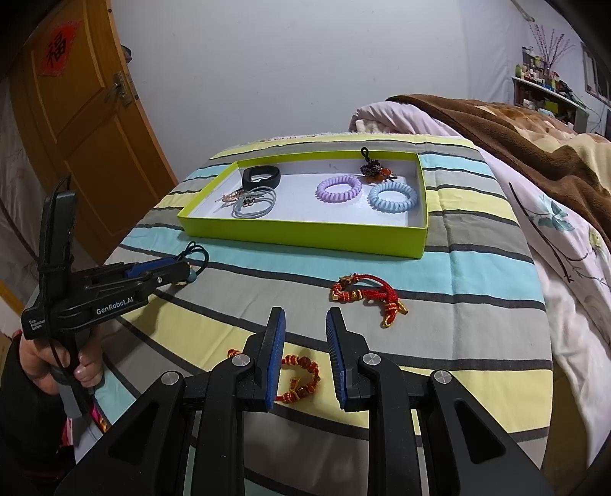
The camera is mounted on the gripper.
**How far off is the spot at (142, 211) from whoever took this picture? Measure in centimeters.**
104.8 cm

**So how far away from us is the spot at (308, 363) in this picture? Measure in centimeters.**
14.0 cm

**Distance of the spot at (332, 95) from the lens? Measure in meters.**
1.105 m

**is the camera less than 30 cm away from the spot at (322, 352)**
yes

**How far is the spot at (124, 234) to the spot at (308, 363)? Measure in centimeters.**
150.5 cm

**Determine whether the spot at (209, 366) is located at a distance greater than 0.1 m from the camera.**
yes

